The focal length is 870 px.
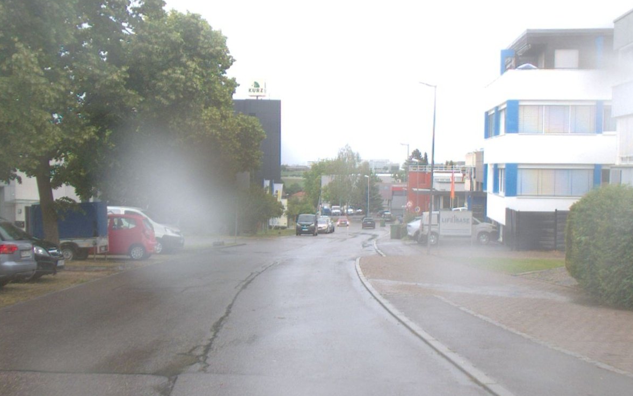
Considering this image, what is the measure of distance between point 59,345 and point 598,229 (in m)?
11.8

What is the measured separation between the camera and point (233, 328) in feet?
40.9

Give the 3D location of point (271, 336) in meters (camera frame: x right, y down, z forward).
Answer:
(-0.62, 1.81, 11.79)

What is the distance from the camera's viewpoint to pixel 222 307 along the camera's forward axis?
1517 cm

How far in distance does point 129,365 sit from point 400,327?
5439 millimetres

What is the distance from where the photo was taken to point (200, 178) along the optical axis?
34.8 metres

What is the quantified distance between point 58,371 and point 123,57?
1838 cm

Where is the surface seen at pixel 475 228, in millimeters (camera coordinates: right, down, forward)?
(8703, 1586, 47561)

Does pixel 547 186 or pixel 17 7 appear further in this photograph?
pixel 547 186

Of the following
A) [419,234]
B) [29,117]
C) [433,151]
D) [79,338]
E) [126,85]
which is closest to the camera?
[79,338]

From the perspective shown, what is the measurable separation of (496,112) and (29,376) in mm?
45815

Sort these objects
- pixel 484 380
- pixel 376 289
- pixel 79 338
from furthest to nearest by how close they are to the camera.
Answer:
pixel 376 289 → pixel 79 338 → pixel 484 380

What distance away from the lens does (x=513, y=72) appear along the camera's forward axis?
46.3 meters

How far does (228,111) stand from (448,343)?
1077 inches

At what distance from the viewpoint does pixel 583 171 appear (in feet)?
152

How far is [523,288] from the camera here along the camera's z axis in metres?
19.4

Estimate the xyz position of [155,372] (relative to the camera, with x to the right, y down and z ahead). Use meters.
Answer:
(-1.65, 1.71, 8.84)

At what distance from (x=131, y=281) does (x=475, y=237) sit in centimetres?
2942

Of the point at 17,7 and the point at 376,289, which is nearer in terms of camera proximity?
the point at 17,7

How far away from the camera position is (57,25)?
13832 mm

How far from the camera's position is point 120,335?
37.5ft

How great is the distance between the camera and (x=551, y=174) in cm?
4653
